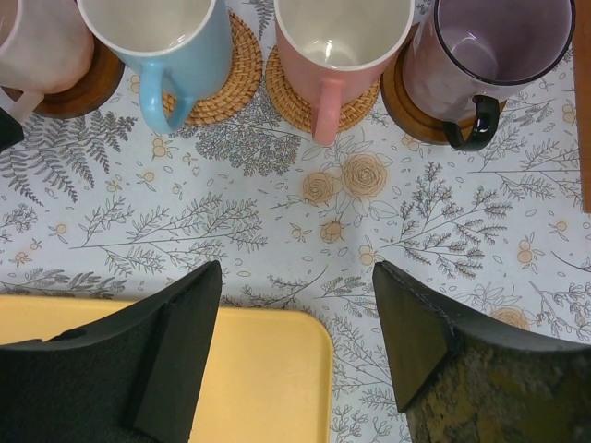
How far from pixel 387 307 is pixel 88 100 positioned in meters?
0.303

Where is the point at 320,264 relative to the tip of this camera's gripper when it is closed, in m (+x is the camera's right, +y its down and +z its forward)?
(0.020, 0.015, 0.161)

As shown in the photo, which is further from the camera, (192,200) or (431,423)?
(192,200)

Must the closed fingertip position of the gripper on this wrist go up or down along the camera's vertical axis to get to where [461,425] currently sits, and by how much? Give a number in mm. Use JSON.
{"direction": "down", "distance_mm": 22}

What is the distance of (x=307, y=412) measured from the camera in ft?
0.991

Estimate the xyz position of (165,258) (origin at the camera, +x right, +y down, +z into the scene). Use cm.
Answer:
(-11.4, 2.8, 30.9)

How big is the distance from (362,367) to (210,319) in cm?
21.4

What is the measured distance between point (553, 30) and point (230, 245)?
0.279m

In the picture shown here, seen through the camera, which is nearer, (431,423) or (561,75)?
(431,423)

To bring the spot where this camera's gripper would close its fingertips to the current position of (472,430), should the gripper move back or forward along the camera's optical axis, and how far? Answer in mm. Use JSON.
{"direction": "back", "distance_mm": 79}

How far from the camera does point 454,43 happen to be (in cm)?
30.1

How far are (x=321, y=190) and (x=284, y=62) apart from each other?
4.34 inches

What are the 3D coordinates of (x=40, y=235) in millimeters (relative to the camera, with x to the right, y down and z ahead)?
(-223, 9, 308)

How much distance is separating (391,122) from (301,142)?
0.264 ft

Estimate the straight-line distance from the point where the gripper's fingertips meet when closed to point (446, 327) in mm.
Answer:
77

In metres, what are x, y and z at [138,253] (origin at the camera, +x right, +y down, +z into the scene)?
(-0.138, 0.024, 0.309)

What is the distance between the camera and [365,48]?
0.922 ft

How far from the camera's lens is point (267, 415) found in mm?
302

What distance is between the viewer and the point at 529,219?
12.34 inches

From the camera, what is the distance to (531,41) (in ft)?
0.833

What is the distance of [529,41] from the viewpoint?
0.256 metres

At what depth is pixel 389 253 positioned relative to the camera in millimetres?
311

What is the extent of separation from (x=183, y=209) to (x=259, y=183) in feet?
0.226

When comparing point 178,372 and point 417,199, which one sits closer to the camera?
point 178,372

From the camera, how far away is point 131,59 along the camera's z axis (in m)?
0.209
